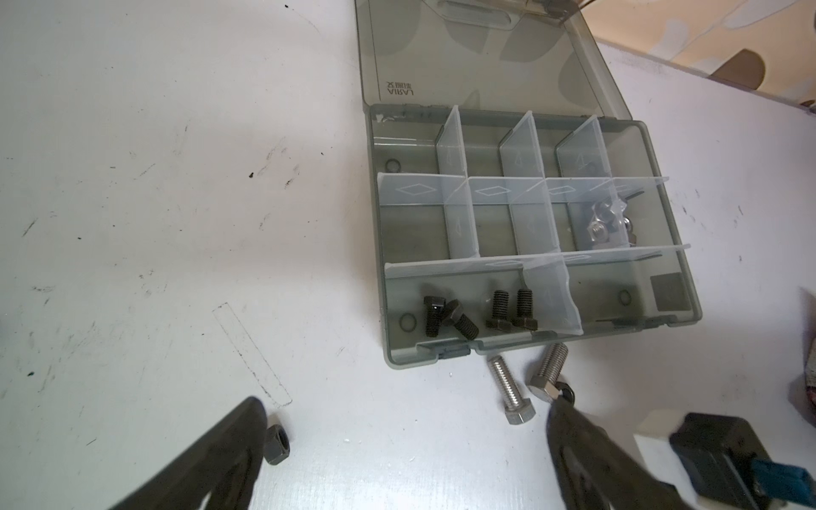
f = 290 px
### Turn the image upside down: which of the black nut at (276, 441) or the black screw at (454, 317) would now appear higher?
The black nut

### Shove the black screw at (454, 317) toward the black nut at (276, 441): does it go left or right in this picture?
Left

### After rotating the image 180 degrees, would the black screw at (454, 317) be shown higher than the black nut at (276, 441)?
No

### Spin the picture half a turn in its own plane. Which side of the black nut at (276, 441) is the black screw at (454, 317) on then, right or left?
Left

